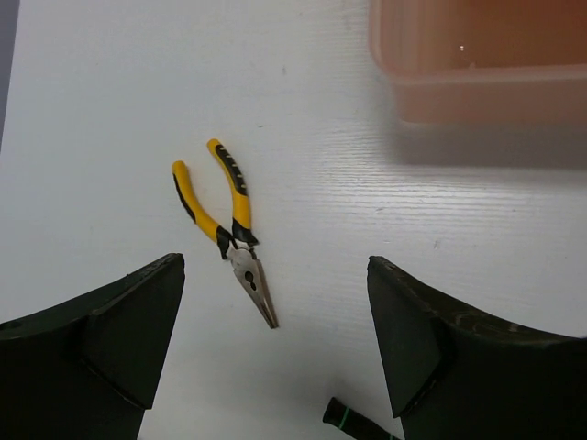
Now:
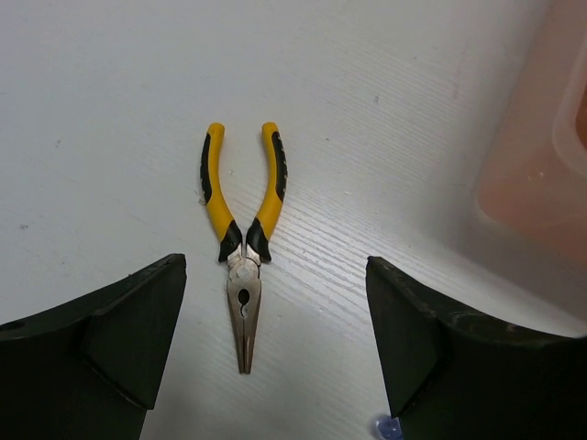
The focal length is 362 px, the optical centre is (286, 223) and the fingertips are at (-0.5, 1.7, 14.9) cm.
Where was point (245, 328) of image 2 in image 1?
[259, 297]
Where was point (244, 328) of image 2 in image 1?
[259, 298]
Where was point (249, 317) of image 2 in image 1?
[259, 289]
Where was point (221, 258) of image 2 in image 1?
[224, 257]
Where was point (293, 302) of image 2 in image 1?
[289, 264]
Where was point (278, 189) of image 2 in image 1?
[238, 189]
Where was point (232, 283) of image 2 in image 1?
[237, 271]
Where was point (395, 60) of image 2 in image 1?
[286, 26]
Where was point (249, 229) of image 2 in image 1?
[232, 227]
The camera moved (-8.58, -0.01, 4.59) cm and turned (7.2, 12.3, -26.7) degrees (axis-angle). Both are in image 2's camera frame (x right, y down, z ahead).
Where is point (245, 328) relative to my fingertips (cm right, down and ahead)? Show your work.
Match in image 1: (259, 297)
Lens distortion: small
With the camera's turn undone = (259, 297) rotated by (-7.2, -12.3, 26.7) degrees = (134, 309)
Shift in x = 134 − 245 = -111 px
Pixels from centre = 134 − 286 = -152 px
Depth = (focal length × move right − pixels from centre × move ahead) / shift = (362 × (-8.58) − (-152) × 4.59) / (-111) = (-3105.96 − (-697.68)) / (-111) = -2408.28 / (-111) = 21.7 cm
Right of the camera = (x − centre x) × depth / focal length = (245 − 286) × 21.7 / 362 = -2.5 cm
Down from the camera = (y − centre y) × depth / focal length = (328 − 223) × 21.7 / 362 = 6.3 cm
Offset = (right, down, depth) − fingertips = (-2.5, 6.3, 21.7) − (-0.5, 1.7, 14.9) = (-2.0, 4.6, 6.8) cm
Would the fingertips close on that exact spot? no
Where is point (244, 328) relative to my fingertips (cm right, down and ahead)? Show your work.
Match in image 1: (259, 298)
Lens distortion: small
With the camera's turn undone = (259, 298) rotated by (-7.2, -12.3, 26.7) degrees = (134, 310)
Shift in x = 134 − 244 = -110 px
Pixels from centre = 134 − 286 = -152 px
Depth = (focal length × move right − pixels from centre × move ahead) / shift = (362 × (-8.58) − (-152) × 4.59) / (-110) = (-3105.96 − (-697.68)) / (-110) = -2408.28 / (-110) = 21.9 cm
Right of the camera = (x − centre x) × depth / focal length = (244 − 286) × 21.9 / 362 = -2.5 cm
Down from the camera = (y − centre y) × depth / focal length = (328 − 223) × 21.9 / 362 = 6.4 cm
Offset = (right, down, depth) − fingertips = (-2.5, 6.4, 21.9) − (-0.5, 1.7, 14.9) = (-2.0, 4.7, 7.0) cm
Would the fingertips close on that exact spot? no
